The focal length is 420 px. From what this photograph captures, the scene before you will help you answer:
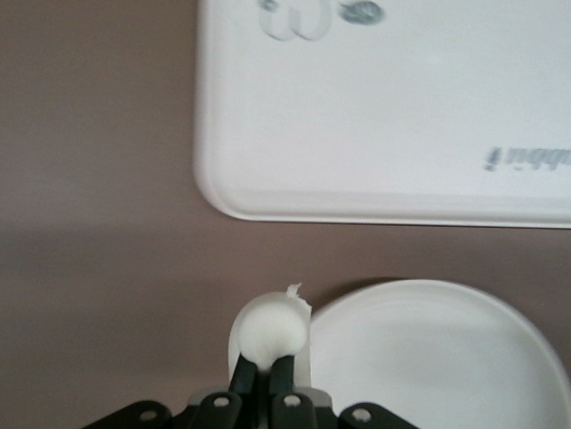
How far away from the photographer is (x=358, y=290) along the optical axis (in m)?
0.26

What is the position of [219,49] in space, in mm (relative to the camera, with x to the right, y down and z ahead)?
(-43, -109, 279)

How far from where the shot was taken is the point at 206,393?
0.410ft

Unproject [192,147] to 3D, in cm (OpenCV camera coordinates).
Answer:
(-6.2, -4.4, 28.2)

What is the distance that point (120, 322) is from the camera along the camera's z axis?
0.28 metres

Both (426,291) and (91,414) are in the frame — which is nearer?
(426,291)

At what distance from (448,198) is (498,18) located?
12.3 centimetres

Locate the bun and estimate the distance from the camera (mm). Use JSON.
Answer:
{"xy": [273, 330], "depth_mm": 147}

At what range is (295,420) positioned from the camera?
0.347ft

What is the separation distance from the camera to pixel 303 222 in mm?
280

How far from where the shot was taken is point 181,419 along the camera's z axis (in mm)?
115

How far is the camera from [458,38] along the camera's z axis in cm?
27.7

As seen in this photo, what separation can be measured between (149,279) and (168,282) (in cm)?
1.3

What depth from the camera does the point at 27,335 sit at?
284 mm

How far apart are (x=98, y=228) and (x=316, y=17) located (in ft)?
0.66

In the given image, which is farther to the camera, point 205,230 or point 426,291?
point 205,230

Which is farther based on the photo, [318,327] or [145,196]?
[145,196]

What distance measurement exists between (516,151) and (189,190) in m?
0.22
